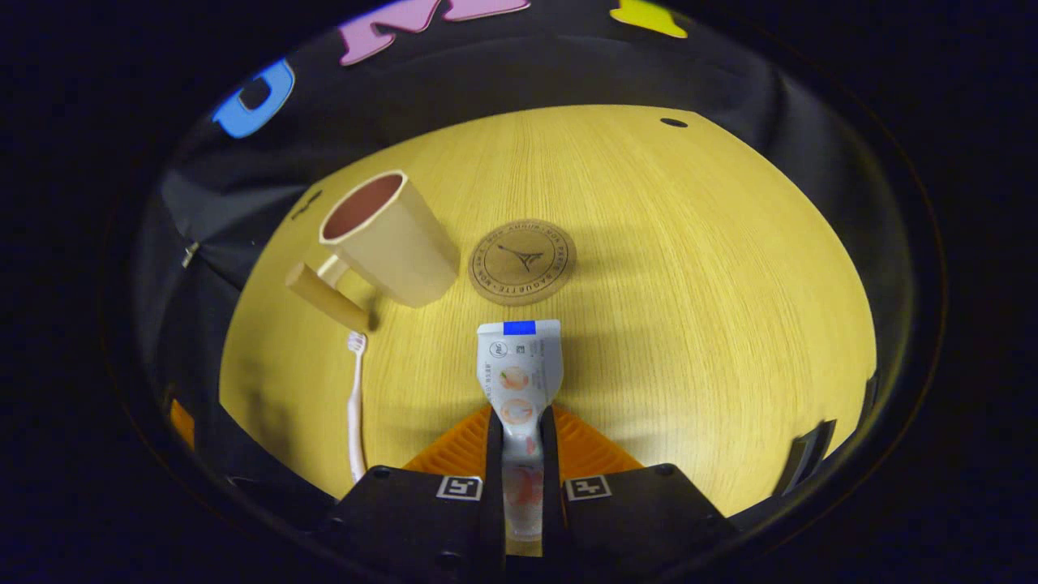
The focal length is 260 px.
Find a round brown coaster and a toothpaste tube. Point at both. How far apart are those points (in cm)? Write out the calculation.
Round brown coaster: at (524, 254), depth ≈ 22.6 cm
Toothpaste tube: at (509, 349), depth ≈ 12.9 cm
Offset in the image plane ≈ 7.5 cm
Depth offset = 22.6 − 12.9 = 9.7 cm
Distance = √(offset in the image plane² + depth offset²) = √(7.5² + 9.7²) = 12.3 cm
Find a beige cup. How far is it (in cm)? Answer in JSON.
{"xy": [383, 238], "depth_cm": 15.5}
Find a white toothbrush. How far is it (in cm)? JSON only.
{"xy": [358, 341], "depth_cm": 21.8}
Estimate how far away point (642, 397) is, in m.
0.148
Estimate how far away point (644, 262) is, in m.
0.195
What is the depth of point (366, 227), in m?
0.139
